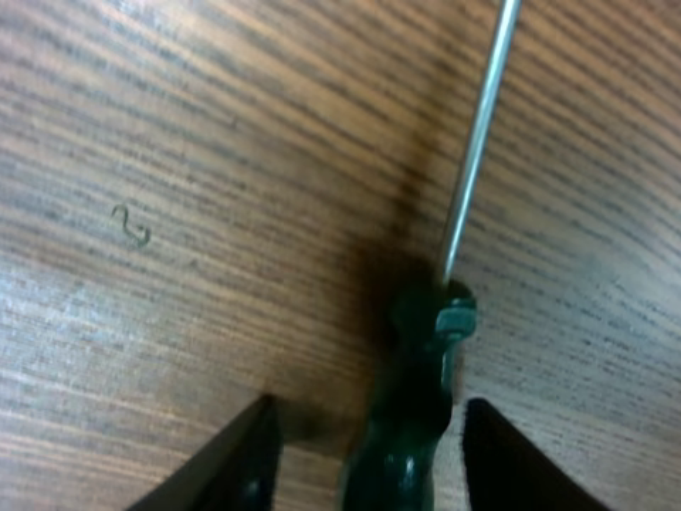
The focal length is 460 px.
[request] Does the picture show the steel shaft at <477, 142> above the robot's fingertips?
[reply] yes
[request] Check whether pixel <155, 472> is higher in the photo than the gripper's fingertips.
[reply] no
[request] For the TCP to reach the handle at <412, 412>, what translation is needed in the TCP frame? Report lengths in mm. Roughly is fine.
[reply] 8 right, 10 up, 8 back
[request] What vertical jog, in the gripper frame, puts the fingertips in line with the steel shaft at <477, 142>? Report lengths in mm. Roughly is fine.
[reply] 55 up
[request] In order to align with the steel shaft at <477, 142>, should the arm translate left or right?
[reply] right
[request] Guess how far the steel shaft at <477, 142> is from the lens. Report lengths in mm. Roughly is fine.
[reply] 81
